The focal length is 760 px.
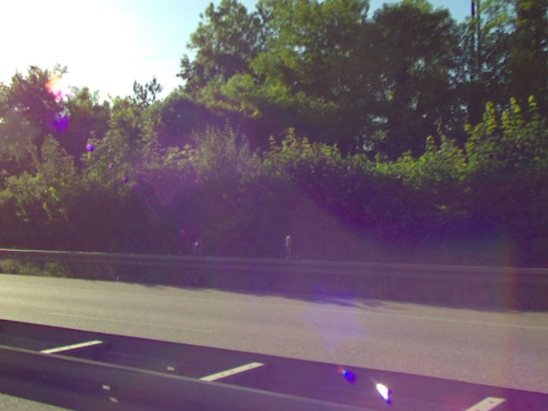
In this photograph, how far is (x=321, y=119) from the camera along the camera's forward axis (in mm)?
36790

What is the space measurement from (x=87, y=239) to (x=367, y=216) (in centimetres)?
1020

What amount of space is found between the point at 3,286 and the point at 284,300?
333 inches

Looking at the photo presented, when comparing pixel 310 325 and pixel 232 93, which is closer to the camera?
pixel 310 325

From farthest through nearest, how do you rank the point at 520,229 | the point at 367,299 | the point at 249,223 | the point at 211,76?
the point at 211,76
the point at 249,223
the point at 520,229
the point at 367,299

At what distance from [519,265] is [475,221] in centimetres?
136

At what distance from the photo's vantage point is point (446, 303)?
16.2 meters

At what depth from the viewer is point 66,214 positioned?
85.3 ft

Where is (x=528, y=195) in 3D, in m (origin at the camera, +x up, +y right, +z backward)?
(0.22, 5.76, -18.72)

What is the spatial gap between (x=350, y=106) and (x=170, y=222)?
15549 mm

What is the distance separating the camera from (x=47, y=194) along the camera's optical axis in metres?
27.8

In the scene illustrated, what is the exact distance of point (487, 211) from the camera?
61.6ft

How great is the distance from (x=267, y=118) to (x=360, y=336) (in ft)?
93.1

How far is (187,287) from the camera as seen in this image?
781 inches

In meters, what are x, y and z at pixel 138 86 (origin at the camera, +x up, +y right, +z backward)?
(8.54, -10.03, -55.39)

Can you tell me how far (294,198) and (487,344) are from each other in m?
10.9

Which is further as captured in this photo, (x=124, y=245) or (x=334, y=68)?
(x=334, y=68)

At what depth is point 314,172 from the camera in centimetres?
2168

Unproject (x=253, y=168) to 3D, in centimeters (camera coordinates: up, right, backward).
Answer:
(99, -61, -2156)

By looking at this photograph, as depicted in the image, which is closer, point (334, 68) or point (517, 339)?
point (517, 339)

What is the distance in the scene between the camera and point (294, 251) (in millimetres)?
21120

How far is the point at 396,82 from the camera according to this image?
133ft

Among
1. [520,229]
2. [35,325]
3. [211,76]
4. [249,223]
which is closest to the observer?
[35,325]
